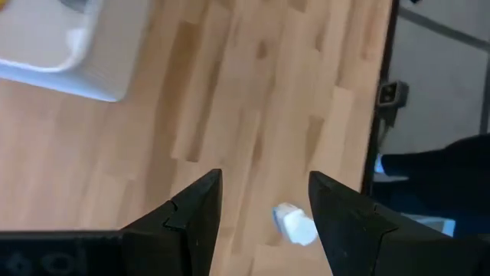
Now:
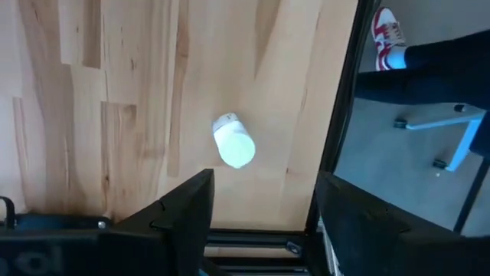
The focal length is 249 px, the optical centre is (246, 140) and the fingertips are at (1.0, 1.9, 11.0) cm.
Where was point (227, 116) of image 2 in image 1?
[285, 204]
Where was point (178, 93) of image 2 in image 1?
[250, 185]
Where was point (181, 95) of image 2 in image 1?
[252, 186]
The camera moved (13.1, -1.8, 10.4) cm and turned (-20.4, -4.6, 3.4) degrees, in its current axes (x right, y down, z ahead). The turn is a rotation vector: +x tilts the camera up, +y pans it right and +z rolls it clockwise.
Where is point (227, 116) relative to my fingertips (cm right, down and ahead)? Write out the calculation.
Same point in image 1: (285, 204)
Lens distortion: small
Without the rotation = (285, 204) rotated by (20.4, 4.6, -3.4) degrees = (306, 111)
Shift in x = 306 - 227 = 79 px
Pixels from centre = 306 - 246 = 60 px
Depth = (focal length * move right - pixels from centre * move ahead) / shift = (249 * 13.1 - 60 * 10.4) / 79 = (3261.9 - 624) / 79 = 2637.9 / 79 = 33.4 cm
Right of the camera ~ -2.7 cm
Down from the camera ~ -3.2 cm
From the fingertips = (right, down, depth) - fingertips = (-2.7, -3.2, 33.4) - (1.0, 1.9, 11.0) = (-3.7, -5.1, 22.4) cm
Between the fingers? no
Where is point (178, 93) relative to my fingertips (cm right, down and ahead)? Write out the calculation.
Same point in image 1: (250, 185)
Lens distortion: small
Without the rotation = (250, 185) rotated by (20.4, 4.6, -3.4) degrees = (270, 94)
Shift in x = 270 - 178 = 92 px
Pixels from centre = 270 - 246 = 24 px
Depth = (focal length * move right - pixels from centre * move ahead) / shift = (249 * 13.1 - 24 * 10.4) / 92 = (3261.9 - 249.6) / 92 = 3012.3 / 92 = 32.7 cm
Right of the camera ~ -9.1 cm
Down from the camera ~ -6.1 cm
From the fingertips = (right, down, depth) - fingertips = (-9.1, -6.1, 32.7) - (1.0, 1.9, 11.0) = (-10.1, -8.0, 21.7) cm
Between the fingers? no
